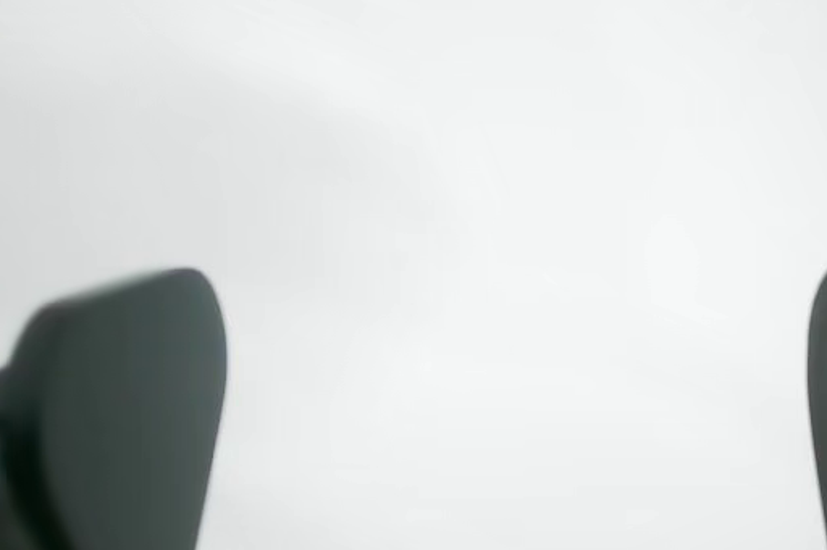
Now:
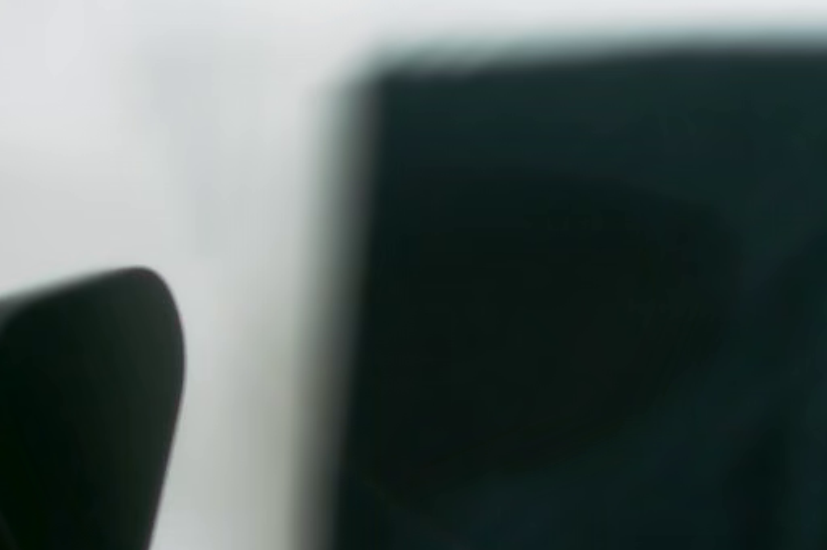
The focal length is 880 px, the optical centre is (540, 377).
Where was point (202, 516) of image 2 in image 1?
out of view
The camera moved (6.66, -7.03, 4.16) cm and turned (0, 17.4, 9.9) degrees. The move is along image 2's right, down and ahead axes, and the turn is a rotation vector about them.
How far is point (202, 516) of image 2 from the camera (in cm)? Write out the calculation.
Match in image 1: out of view, so can't triangulate
Depth by eye ~ 14.8 cm
